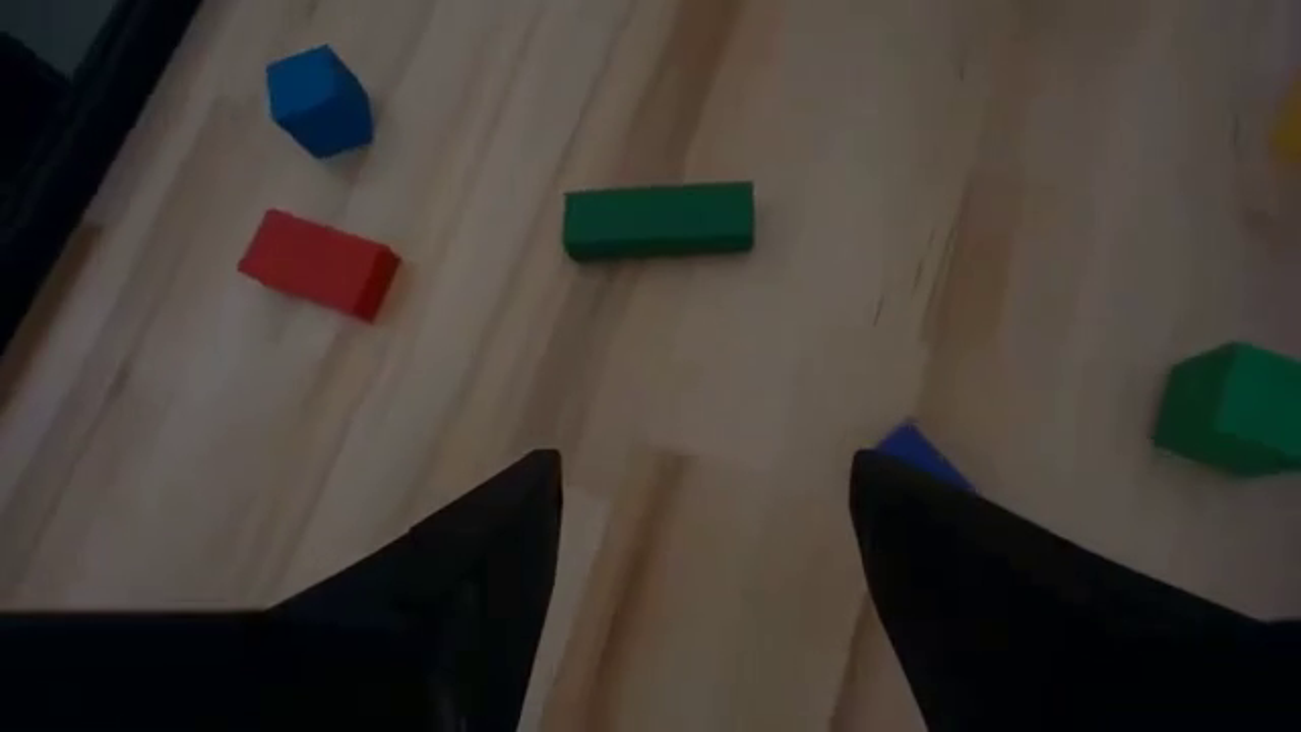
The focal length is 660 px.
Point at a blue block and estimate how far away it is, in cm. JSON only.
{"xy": [322, 102], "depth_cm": 27.1}
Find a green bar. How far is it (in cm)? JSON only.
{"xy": [659, 220], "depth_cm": 25.0}
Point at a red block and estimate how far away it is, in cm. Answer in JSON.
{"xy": [322, 265], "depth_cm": 26.8}
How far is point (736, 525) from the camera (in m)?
0.232
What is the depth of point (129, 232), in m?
0.305
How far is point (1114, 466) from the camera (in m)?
0.219
